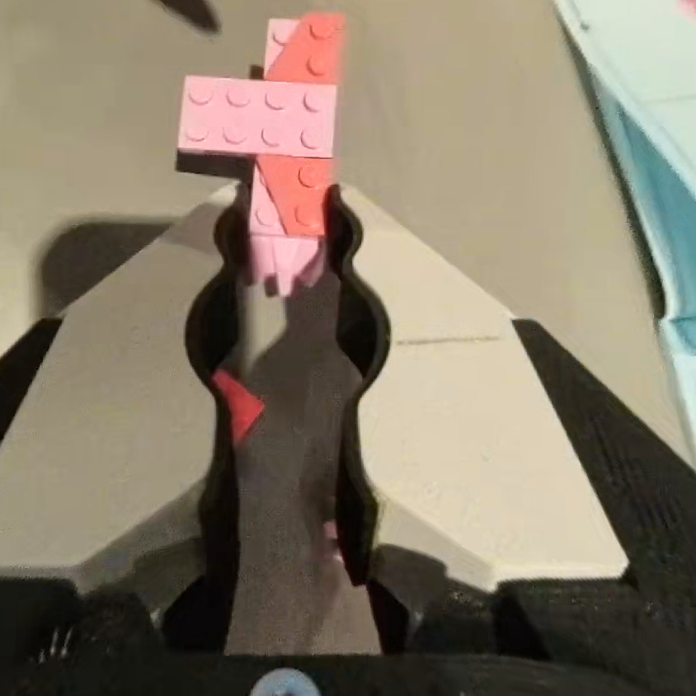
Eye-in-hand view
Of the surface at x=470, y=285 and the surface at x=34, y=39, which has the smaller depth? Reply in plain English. It looks like the surface at x=470, y=285 is nearer.
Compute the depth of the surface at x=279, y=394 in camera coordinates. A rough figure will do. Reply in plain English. Close to 6 inches.
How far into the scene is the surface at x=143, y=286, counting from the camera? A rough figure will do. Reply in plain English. Roughly 4 inches from the viewpoint.
